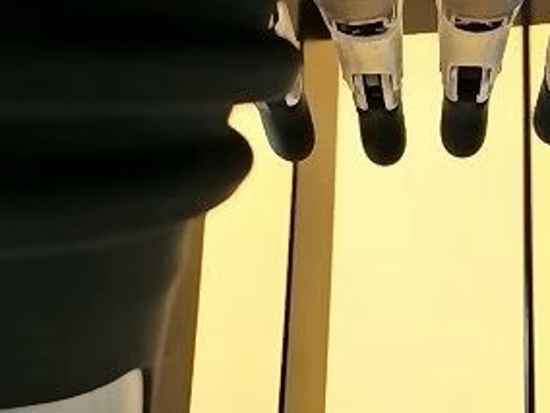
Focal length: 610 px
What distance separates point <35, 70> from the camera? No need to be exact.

0.05 metres

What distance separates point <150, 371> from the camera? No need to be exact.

0.08 metres

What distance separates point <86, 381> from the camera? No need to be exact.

0.07 metres

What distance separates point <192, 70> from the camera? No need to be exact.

0.06 metres

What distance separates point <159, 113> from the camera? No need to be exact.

0.06 metres

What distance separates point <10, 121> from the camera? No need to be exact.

0.05 metres

